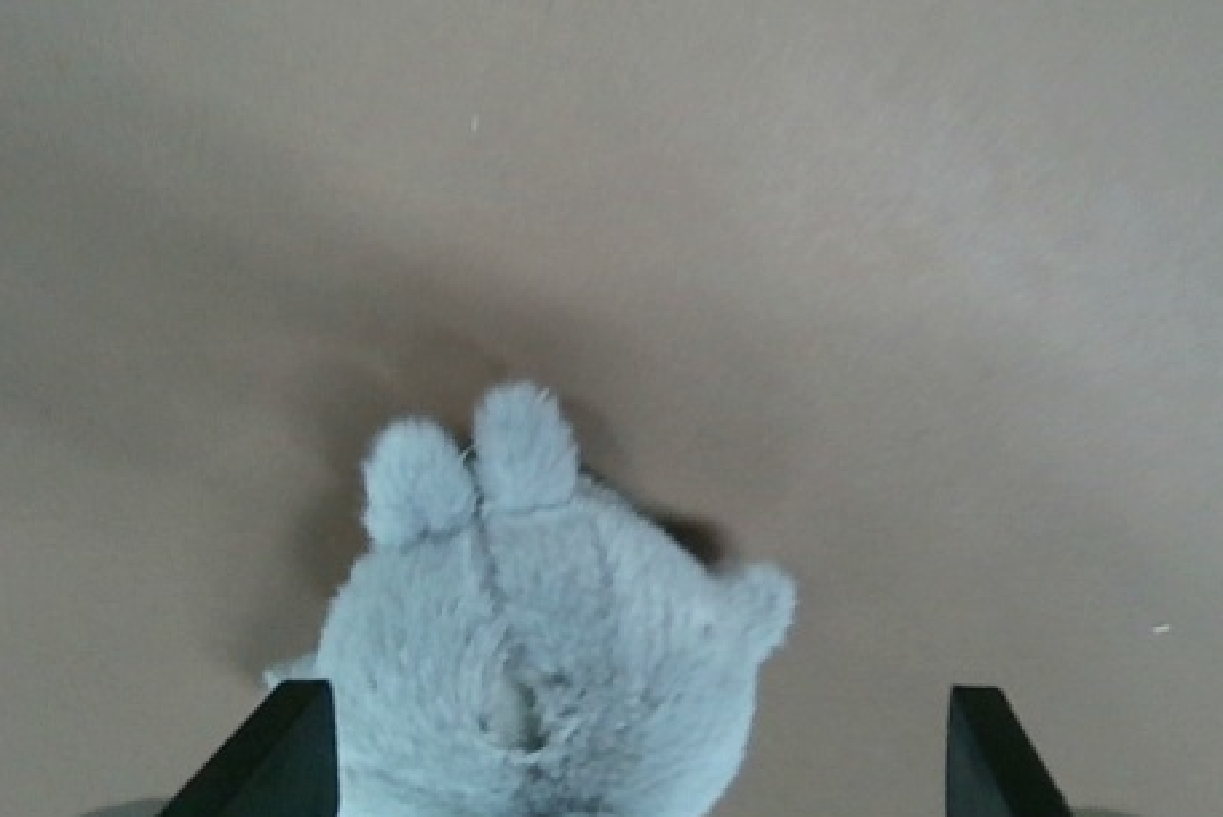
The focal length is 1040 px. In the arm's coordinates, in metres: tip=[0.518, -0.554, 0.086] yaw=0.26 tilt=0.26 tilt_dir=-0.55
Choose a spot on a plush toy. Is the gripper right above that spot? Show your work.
Plush toy: pixel (541, 668)
Where the gripper would land: (622, 650)
Gap right in the image ≈ -0.015 m
Gap up in the image ≈ -0.001 m
Image right, in the arm's axes = (cos(yaw), sin(yaw)) = (cos(0.26), sin(0.26)) = (0.966, 0.257)
Image up, in the arm's axes = (-sin(yaw), cos(yaw)) = (-0.257, 0.966)
Move = gap right · image right + gap up · image up = -0.015 · (0.966, 0.257) + (-0.001) · (-0.257, 0.966) = (-0.014, -0.005) m
New position = tip + move = (0.518, -0.554) + (-0.014, -0.005) = (0.504, -0.559) m
Length of the move = √((-0.014)² + (-0.005)²) = 0.015 m
Lined up (within 0.02 m)? 0.015 < 0.02, so yes
